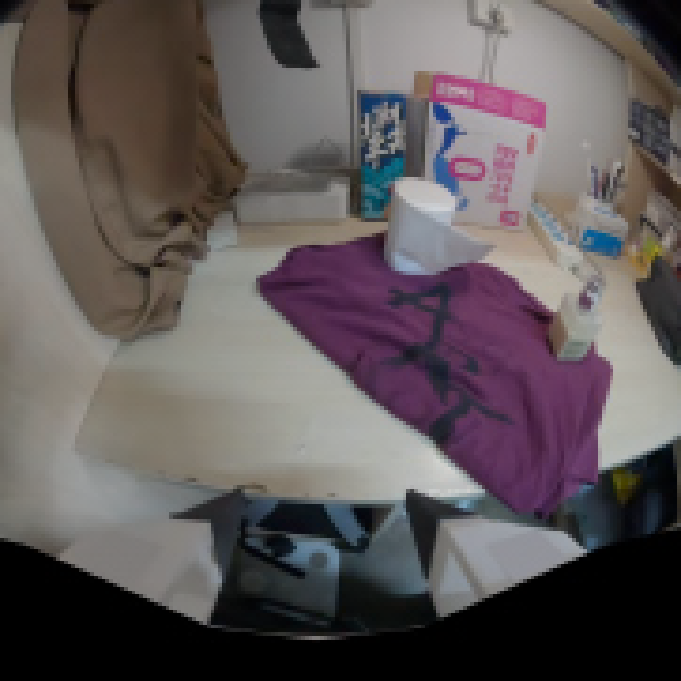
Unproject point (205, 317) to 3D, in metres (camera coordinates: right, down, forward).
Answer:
(-0.173, -0.029, 0.396)

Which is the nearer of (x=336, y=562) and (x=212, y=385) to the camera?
(x=212, y=385)

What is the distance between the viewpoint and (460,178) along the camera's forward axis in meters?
0.488

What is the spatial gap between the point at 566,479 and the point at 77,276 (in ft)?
1.764

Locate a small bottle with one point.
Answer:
(577,321)

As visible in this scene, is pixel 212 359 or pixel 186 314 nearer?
pixel 212 359

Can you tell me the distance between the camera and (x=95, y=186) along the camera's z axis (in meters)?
0.253

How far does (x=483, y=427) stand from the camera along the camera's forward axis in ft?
0.916

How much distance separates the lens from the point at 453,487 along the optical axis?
9.99 inches

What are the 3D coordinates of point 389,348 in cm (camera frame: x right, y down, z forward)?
(5.2, 0.8, 34.6)

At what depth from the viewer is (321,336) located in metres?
0.363

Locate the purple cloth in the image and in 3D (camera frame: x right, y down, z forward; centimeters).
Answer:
(449, 359), at (11.4, 1.9, 33.0)

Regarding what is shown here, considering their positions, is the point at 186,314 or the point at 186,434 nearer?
the point at 186,434

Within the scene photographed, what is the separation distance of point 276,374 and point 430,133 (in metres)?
0.435

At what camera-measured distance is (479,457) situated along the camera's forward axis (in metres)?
0.262

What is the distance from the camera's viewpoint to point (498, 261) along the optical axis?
0.482m

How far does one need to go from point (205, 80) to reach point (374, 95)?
0.250m

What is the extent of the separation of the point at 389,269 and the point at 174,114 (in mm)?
346

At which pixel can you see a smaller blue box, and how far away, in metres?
(381, 144), 0.448 metres

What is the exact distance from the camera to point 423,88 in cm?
42.7

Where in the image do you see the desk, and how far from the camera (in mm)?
[216, 393], 319 mm
